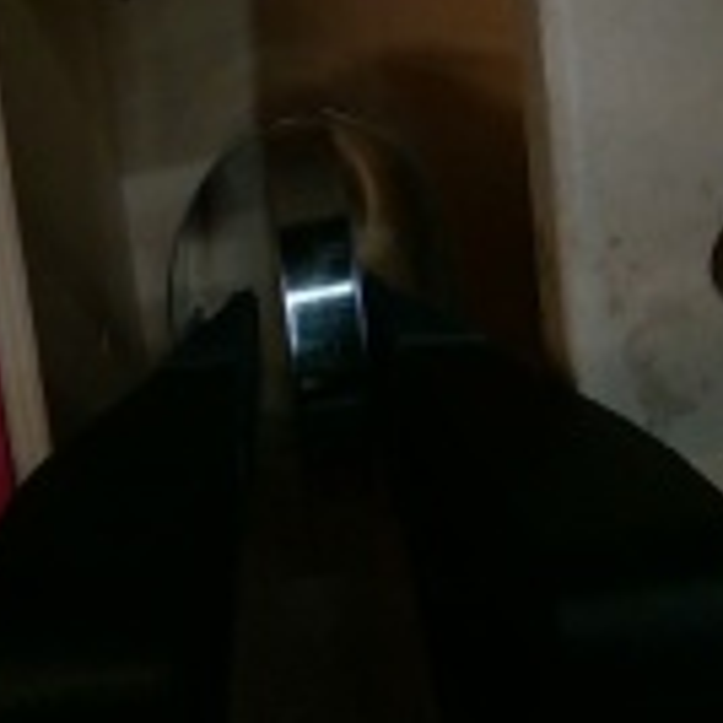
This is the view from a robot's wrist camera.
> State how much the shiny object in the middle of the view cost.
I can't tell its price from the photo.
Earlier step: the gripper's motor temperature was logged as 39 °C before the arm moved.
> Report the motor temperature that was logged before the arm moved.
39 °C
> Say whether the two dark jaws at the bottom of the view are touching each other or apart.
Apart
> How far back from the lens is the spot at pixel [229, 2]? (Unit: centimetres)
18.4 cm.
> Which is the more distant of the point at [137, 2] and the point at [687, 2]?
The point at [137, 2] is the more distant one.
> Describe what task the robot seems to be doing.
Reaching for or gripping a shiny object
